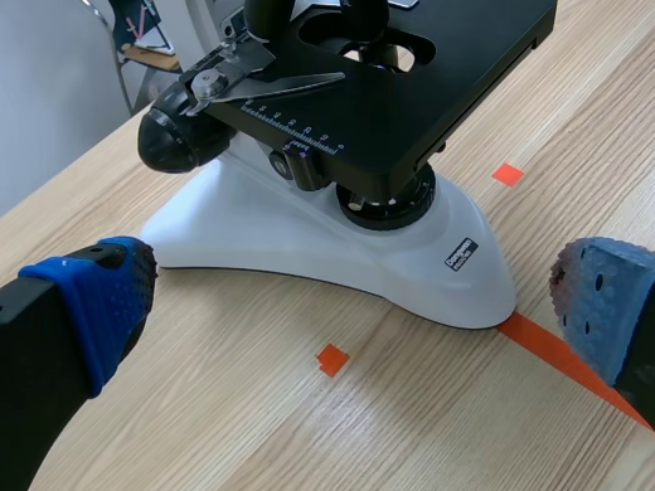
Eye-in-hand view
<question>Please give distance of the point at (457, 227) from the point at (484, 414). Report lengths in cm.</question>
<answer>It's about 12 cm.</answer>
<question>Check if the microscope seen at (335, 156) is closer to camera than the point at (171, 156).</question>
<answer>Yes.</answer>
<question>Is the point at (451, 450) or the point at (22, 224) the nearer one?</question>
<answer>The point at (451, 450), I think.</answer>
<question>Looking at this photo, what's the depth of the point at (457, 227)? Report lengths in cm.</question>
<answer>Looks like 32 cm.</answer>
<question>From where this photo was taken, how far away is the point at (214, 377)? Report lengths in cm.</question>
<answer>Roughly 36 cm from the viewpoint.</answer>
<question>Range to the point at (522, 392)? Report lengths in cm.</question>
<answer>Somewhere near 31 cm.</answer>
